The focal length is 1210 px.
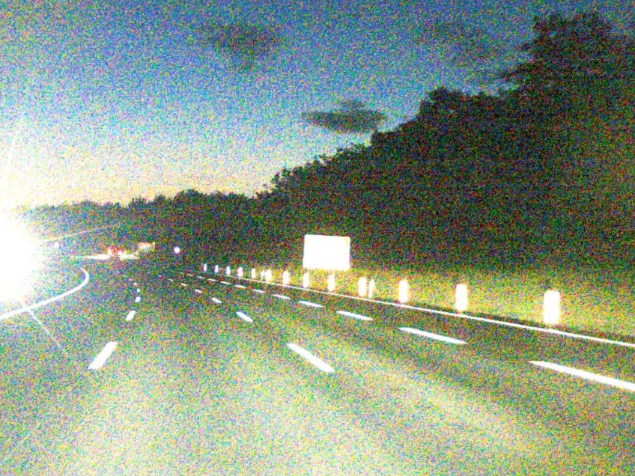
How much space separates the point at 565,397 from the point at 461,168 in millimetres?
59647

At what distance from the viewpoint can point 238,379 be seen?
675 inches

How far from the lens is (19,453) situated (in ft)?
32.7

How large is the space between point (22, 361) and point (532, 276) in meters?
35.4

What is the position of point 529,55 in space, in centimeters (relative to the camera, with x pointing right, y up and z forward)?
(1090, 898, 6331)

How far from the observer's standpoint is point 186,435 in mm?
11283

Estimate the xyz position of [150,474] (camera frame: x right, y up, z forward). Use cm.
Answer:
(-127, -172, 917)

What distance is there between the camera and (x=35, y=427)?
1159cm

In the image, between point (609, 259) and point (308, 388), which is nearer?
point (308, 388)

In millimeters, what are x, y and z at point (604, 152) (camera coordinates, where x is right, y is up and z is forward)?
(10268, 2919, 44006)

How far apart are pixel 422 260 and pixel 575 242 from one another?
2322 cm

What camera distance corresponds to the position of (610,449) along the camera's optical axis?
35.0 ft

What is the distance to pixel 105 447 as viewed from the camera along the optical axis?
10.3m

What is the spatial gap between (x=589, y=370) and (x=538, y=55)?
46230mm

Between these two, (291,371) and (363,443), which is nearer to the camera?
(363,443)

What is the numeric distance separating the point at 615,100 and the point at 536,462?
44943 mm

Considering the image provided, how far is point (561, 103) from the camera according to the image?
61299mm

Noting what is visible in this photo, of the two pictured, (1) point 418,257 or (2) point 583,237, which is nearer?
(2) point 583,237

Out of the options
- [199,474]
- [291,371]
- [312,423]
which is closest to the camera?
[199,474]

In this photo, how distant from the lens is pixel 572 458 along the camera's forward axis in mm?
10325

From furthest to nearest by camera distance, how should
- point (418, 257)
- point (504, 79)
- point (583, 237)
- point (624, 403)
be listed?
1. point (418, 257)
2. point (504, 79)
3. point (583, 237)
4. point (624, 403)

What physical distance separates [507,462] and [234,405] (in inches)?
184

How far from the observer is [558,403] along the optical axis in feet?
47.7
